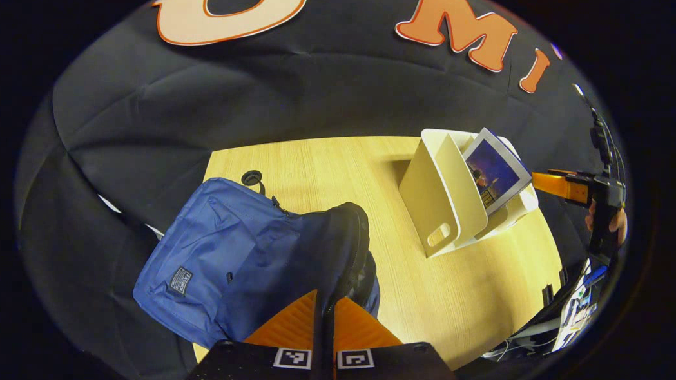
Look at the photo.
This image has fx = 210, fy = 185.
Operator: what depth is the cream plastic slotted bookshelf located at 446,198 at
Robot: The cream plastic slotted bookshelf located at 446,198 sits 33.5 cm from the camera.
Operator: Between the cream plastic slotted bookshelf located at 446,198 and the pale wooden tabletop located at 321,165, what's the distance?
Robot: The vector from the cream plastic slotted bookshelf located at 446,198 to the pale wooden tabletop located at 321,165 has a length of 33.9 cm.
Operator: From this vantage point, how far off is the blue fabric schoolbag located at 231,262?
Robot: Seen from the camera, the blue fabric schoolbag located at 231,262 lies at a depth of 26.9 cm.
